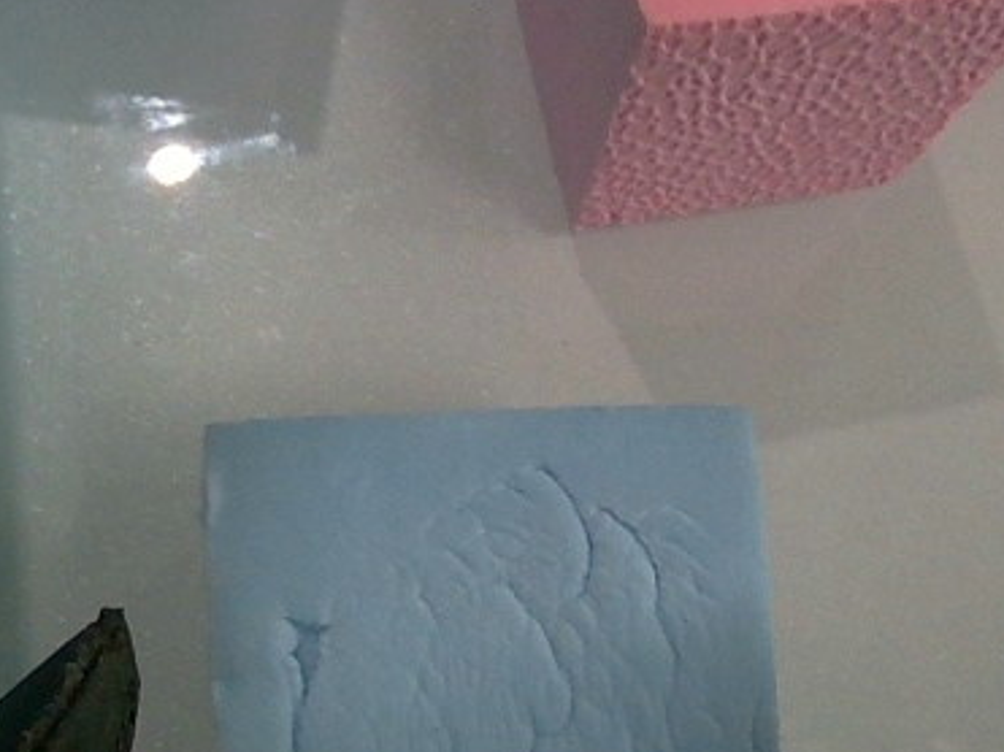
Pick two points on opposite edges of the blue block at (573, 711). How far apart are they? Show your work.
Real span ≈ 5.5 cm
Endpoints: (219, 724), (776, 705)
Span in the image = √((776 - 219)² + (724 - 705)²) = 557 px
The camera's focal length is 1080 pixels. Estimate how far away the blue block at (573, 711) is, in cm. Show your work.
Depth = focal length × real span / span in the image = 1080 × 5.5 / 557 = 10.7 cm
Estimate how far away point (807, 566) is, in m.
0.175
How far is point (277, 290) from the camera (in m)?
0.186
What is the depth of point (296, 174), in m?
0.193
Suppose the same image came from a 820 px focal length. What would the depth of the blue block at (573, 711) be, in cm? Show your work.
Depth = focal length × real span / span in the image = 820 × 5.5 / 557 = 8.1 cm
